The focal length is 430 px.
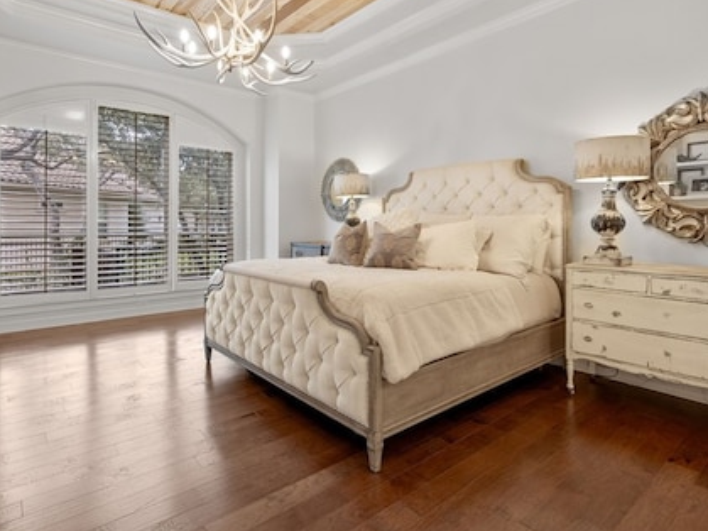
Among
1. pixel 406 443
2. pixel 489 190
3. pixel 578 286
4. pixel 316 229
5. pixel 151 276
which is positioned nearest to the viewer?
pixel 406 443

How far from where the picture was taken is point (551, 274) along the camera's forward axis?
10.8ft

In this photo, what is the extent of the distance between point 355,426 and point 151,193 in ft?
12.6

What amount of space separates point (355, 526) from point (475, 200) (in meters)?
2.76

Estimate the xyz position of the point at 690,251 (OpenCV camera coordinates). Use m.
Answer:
(2.01, -0.10, 2.78)

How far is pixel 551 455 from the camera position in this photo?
2160 mm

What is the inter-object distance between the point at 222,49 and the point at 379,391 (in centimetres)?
212

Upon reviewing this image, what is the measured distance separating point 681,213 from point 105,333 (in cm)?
455

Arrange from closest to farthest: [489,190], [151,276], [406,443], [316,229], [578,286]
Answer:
[406,443] < [578,286] < [489,190] < [151,276] < [316,229]

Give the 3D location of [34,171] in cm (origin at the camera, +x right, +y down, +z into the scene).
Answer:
(-312, -92, 395)

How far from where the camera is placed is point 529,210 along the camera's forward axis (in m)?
3.39

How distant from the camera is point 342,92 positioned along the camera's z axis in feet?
16.9

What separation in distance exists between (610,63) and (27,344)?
502 cm

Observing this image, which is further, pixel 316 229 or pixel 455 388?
pixel 316 229

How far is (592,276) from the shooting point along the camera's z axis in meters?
2.75

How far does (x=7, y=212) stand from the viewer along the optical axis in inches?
151

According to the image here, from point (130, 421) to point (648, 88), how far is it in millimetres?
3692

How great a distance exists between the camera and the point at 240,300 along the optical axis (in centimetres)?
280

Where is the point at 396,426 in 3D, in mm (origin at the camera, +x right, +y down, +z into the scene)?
(180, 722, 2065)

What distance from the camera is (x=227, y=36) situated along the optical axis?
3.54 meters

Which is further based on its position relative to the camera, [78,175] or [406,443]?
[78,175]

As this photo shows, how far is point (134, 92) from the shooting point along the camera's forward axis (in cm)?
447

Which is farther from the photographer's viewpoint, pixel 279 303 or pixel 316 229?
pixel 316 229
